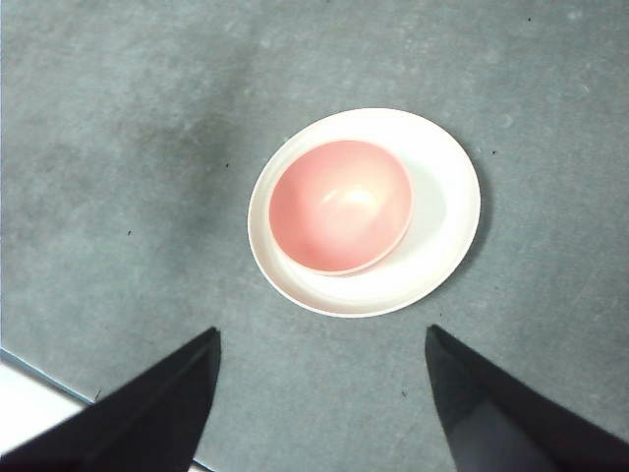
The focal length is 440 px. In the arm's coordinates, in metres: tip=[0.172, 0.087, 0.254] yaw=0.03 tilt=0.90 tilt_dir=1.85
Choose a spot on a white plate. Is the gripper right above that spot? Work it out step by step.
White plate: at (435, 243)
Going straight down, the gripper lands at: (416, 425)
Error right in the picture ≈ 0.029 m
Error up in the picture ≈ 0.139 m
Picture right, in the arm's axes = (cos(yaw), sin(yaw)) = (cos(0.03), sin(0.03)) = (1.000, 0.030)
Picture up, in the arm's axes = (-sin(yaw), cos(yaw)) = (-0.030, 1.000)
Move = error right × picture right + error up × picture up = 0.029 × (1.000, 0.030) + 0.139 × (-0.030, 1.000) = (0.025, 0.140) m
Target = tip + move = (0.172, 0.087) + (0.025, 0.140) = (0.197, 0.227) m
Length of the move = √(0.025² + 0.140²) = 0.142 m
Lined up (within 0.02 m)? 0.142 ≥ 0.02, so no
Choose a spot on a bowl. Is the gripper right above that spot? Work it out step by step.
Bowl: at (341, 202)
Going straight down, the gripper lands at: (416, 425)
Error right in the picture ≈ -0.051 m
Error up in the picture ≈ 0.193 m
Picture right, in the arm's axes = (cos(yaw), sin(yaw)) = (cos(0.03), sin(0.03)) = (1.000, 0.030)
Picture up, in the arm's axes = (-sin(yaw), cos(yaw)) = (-0.030, 1.000)
Move = error right × picture right + error up × picture up = -0.051 × (1.000, 0.030) + 0.193 × (-0.030, 1.000) = (-0.057, 0.191) m
Target = tip + move = (0.172, 0.087) + (-0.057, 0.191) = (0.115, 0.278) m
Length of the move = √((-0.057)² + 0.191²) = 0.199 m
Lined up (within 0.02 m)? 0.199 ≥ 0.02, so no
